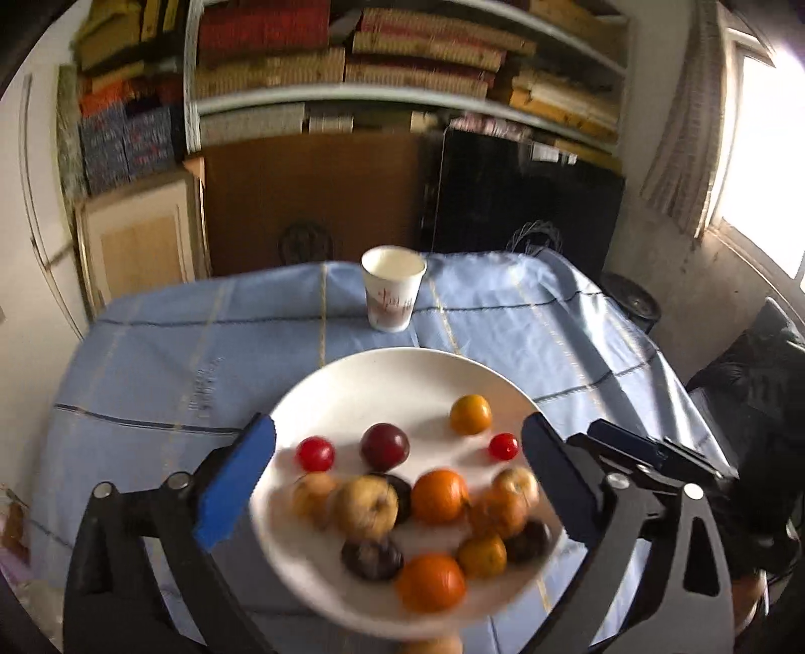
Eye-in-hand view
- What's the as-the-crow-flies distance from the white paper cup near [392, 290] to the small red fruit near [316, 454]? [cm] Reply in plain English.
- Roughly 18.9 cm in a straight line.
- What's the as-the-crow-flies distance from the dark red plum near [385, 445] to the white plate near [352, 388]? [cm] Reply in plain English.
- Roughly 7.9 cm in a straight line.
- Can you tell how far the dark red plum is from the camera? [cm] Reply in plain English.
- I'd estimate 22.4 cm.
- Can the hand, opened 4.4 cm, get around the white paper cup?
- no
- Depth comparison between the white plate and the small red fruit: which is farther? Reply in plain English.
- The white plate is the farther one.
